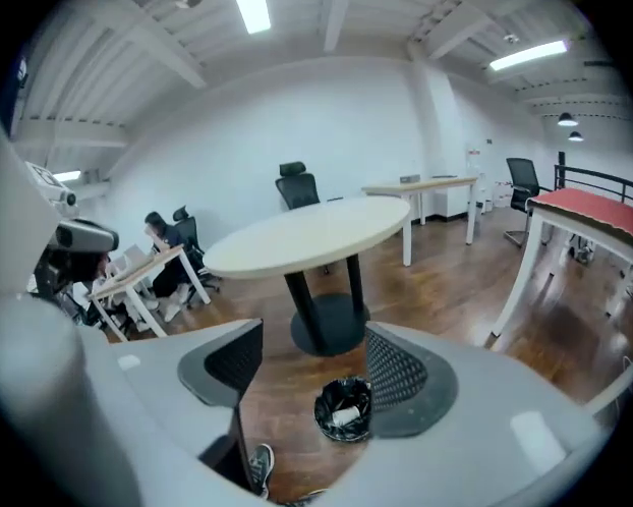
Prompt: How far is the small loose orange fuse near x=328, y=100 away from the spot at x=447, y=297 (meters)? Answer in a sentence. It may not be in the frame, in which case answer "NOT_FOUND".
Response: NOT_FOUND

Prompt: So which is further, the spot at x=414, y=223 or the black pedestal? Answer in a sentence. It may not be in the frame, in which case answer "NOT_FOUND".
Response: My answer is the spot at x=414, y=223.

